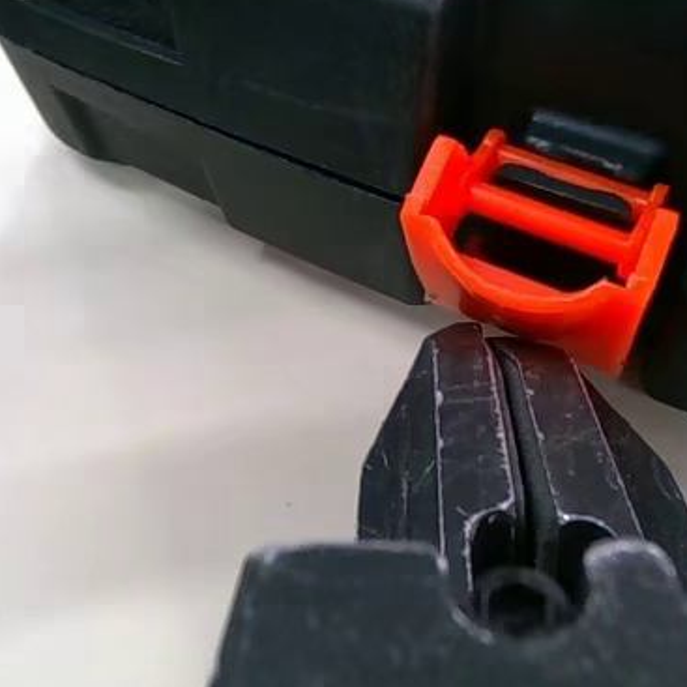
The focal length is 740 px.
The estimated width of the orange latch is 3 cm.
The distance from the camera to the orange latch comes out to 9 cm.
